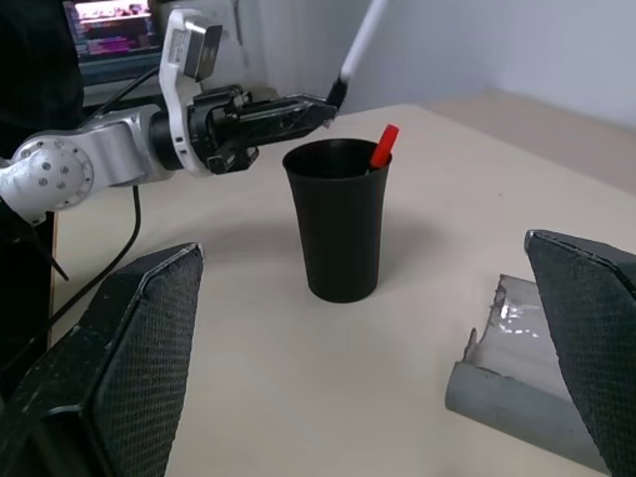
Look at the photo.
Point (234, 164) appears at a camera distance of 0.37 m.
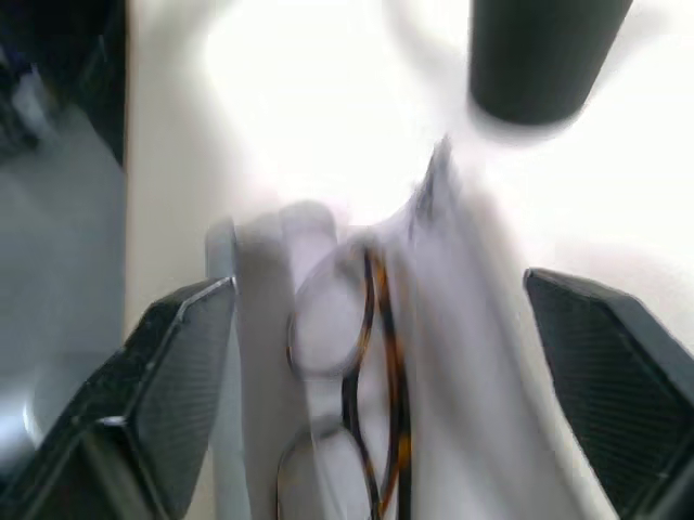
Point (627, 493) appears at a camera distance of 0.07 m.
